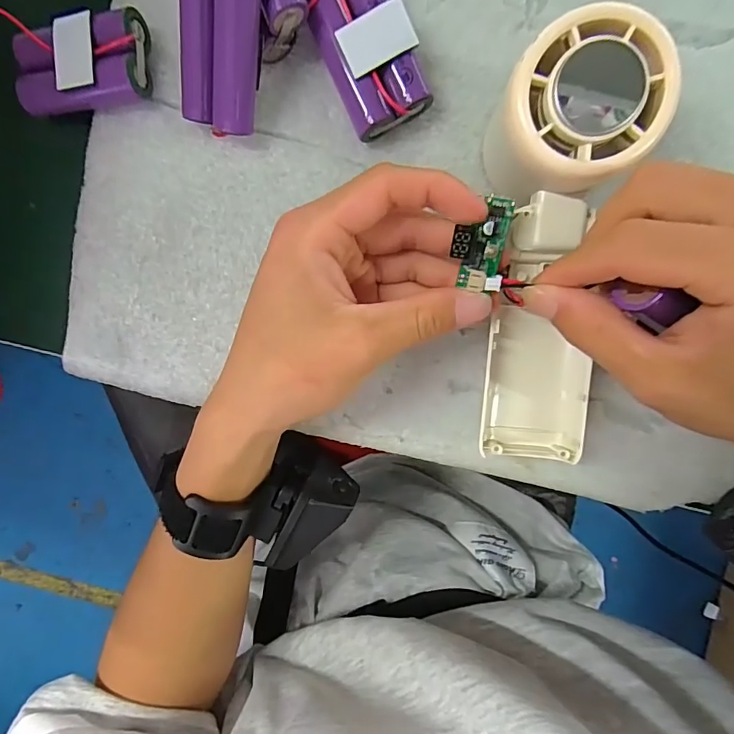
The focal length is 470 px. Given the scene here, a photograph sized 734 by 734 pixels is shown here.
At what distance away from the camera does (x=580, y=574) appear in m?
0.407

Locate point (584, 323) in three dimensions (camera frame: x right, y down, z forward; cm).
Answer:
(7.8, -1.5, 18.0)

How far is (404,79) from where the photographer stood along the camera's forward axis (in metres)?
0.214

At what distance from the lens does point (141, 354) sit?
24.2 centimetres

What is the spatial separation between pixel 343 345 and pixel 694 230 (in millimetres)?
114

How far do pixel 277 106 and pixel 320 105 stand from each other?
0.020 metres

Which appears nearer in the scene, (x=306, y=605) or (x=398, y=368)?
(x=398, y=368)

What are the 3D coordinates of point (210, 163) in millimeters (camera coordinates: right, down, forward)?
(-76, -97, 230)

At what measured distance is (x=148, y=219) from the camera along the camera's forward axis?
233 mm

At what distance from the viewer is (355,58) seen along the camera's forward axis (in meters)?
0.210

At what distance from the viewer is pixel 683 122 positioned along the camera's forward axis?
0.228m

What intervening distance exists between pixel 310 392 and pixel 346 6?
0.166m

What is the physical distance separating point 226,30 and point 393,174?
0.317 ft

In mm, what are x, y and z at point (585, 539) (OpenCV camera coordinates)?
(449, 362, 996)

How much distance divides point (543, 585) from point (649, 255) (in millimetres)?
291

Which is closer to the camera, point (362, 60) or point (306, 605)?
point (362, 60)

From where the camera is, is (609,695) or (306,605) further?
(306,605)

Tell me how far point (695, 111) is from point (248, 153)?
0.200 m

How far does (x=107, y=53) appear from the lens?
21.4 cm

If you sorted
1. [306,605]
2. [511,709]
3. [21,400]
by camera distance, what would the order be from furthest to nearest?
1. [21,400]
2. [306,605]
3. [511,709]

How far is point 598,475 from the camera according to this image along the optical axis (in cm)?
23.6

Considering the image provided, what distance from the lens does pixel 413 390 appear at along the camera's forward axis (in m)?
0.236

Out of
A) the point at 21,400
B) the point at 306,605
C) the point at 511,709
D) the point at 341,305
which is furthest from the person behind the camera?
the point at 21,400
